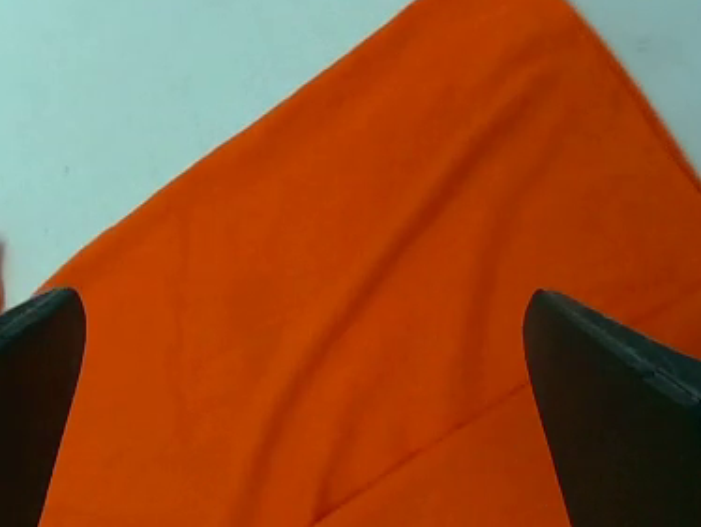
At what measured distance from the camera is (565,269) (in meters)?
0.320

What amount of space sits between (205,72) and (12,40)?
0.168 meters

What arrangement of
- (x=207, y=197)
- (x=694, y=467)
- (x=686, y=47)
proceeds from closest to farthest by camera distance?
(x=694, y=467) < (x=686, y=47) < (x=207, y=197)

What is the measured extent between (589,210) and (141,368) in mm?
241

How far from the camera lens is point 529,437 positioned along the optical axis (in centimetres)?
31.6

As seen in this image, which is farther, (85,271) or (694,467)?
(85,271)

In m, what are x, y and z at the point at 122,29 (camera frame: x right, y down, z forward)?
(-0.141, -0.145, 0.440)

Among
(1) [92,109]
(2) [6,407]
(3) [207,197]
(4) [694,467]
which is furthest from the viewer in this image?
(1) [92,109]

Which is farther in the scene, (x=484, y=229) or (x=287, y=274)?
(x=287, y=274)

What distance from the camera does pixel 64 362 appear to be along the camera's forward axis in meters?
0.139

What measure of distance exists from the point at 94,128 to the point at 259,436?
0.212 meters

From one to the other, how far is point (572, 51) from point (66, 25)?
0.319 meters

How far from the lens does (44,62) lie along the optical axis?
46.3cm

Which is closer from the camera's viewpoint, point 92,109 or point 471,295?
point 471,295

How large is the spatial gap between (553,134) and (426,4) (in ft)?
0.307

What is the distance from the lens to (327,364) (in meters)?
0.356

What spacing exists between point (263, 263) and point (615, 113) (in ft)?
0.592

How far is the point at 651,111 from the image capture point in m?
0.316

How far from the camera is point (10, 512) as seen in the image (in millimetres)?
115

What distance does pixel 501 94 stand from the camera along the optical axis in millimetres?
340

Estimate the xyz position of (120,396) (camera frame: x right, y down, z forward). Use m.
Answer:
(-0.124, 0.072, 0.399)

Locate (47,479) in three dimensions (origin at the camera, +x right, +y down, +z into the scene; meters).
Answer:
(-0.054, 0.038, 0.131)

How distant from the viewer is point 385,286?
0.350m
